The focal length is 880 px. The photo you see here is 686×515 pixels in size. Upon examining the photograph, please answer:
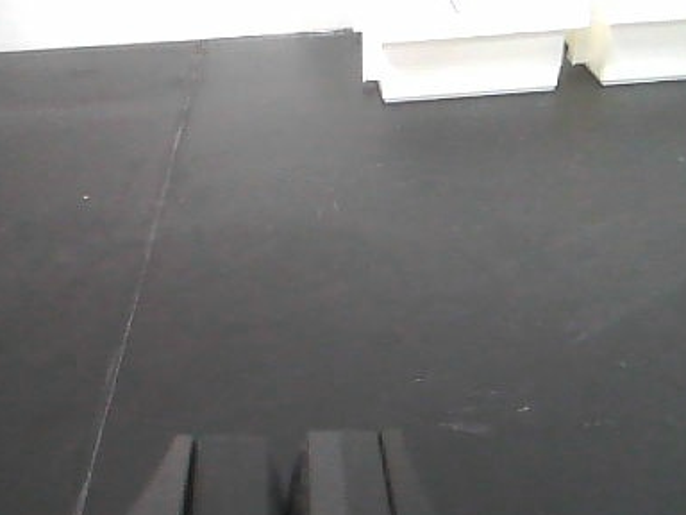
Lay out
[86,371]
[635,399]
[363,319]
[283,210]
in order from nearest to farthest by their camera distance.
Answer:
1. [635,399]
2. [86,371]
3. [363,319]
4. [283,210]

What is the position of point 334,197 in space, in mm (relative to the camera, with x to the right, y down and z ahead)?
(-5, -36, 532)

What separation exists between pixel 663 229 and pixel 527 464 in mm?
201

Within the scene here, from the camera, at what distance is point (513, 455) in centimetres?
33.6

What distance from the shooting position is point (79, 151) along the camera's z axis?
614mm

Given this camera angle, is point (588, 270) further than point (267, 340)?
Yes

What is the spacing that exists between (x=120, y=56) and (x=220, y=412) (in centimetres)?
52.1

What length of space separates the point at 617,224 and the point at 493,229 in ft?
0.21

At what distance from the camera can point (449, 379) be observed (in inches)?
14.84

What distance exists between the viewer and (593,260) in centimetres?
45.6

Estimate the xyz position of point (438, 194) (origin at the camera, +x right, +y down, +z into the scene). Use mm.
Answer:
(57, -38, 530)

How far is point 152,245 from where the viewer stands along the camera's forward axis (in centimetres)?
49.1

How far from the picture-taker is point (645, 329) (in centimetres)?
40.3

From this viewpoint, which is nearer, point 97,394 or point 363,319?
point 97,394

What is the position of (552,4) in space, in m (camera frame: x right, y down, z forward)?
(0.149, -0.181, 0.649)

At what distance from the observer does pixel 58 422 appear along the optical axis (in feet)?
1.19

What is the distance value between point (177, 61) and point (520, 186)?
1.228 ft

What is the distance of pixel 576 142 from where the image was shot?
0.58m

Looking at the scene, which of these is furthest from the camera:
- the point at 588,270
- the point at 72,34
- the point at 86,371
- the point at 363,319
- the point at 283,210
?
the point at 72,34

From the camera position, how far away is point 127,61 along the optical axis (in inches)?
30.85

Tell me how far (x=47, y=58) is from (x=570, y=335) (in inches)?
23.22

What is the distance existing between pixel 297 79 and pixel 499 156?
215mm

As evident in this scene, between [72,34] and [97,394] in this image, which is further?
[72,34]
